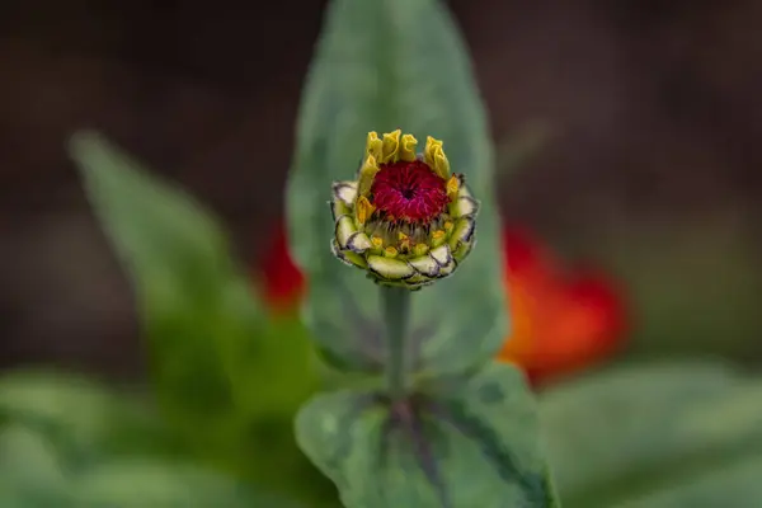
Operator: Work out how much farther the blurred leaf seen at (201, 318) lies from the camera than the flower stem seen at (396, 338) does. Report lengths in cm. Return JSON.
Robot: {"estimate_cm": 5}
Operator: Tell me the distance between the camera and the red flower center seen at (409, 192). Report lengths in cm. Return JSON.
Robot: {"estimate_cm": 16}
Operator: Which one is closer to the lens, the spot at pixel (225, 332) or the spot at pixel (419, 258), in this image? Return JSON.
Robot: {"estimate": "spot at pixel (419, 258)"}
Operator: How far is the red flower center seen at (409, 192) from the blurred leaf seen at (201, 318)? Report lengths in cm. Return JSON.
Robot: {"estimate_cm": 6}
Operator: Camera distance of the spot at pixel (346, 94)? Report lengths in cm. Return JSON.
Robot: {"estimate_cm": 19}
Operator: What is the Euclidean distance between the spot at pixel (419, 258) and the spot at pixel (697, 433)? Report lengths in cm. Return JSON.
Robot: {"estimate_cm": 6}
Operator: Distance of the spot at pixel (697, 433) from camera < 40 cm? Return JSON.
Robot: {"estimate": true}
